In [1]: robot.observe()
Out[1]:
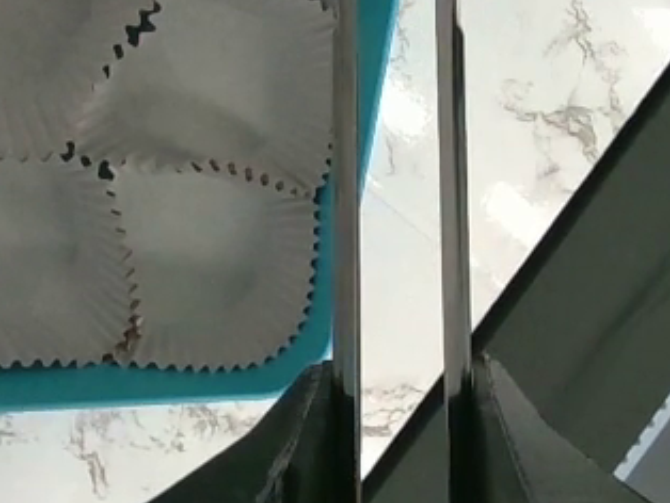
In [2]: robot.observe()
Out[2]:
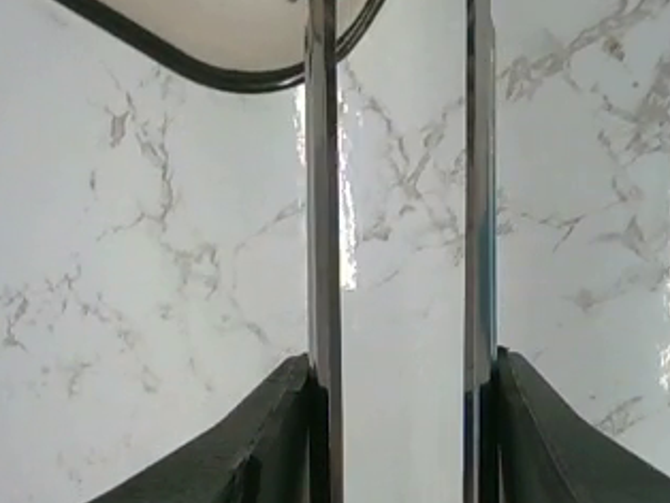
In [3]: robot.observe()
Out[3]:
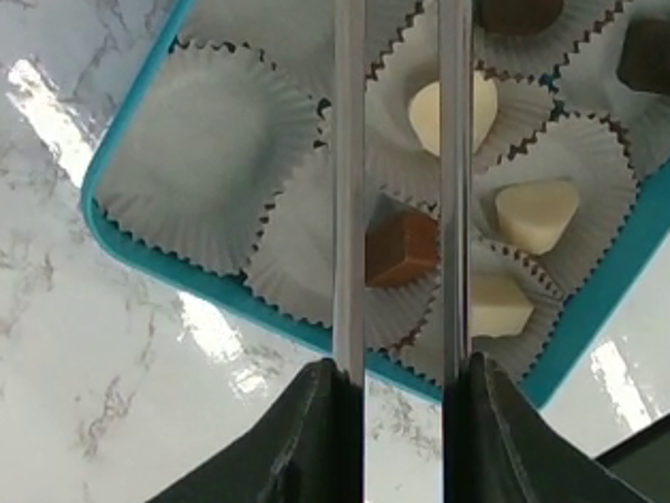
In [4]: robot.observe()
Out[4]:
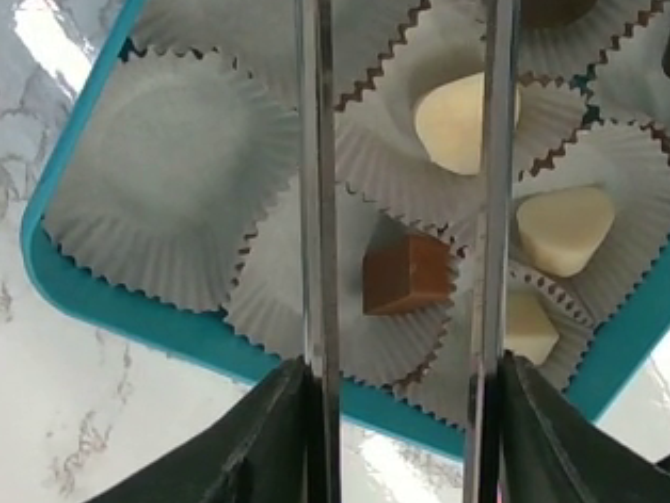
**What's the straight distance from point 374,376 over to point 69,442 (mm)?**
117

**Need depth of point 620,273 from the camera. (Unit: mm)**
280

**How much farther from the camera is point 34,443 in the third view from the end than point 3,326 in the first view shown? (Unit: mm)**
124

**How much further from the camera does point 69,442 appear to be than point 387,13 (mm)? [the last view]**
78

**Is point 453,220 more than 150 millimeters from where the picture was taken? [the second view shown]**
Yes.

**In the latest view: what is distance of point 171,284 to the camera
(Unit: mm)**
261

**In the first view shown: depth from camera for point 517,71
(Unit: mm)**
308

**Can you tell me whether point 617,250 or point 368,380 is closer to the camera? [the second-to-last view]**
point 617,250

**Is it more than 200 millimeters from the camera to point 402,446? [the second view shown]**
Yes.

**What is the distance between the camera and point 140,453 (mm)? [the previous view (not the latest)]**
357

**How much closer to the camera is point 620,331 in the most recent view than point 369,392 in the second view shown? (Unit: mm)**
47

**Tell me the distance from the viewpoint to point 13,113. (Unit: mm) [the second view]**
297

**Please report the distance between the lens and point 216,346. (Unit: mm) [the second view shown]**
322

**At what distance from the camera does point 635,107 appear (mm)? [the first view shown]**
337

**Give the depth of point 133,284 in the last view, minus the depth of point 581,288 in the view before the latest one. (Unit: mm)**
-70

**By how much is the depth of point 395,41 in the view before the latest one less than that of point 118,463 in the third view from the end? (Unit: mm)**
66

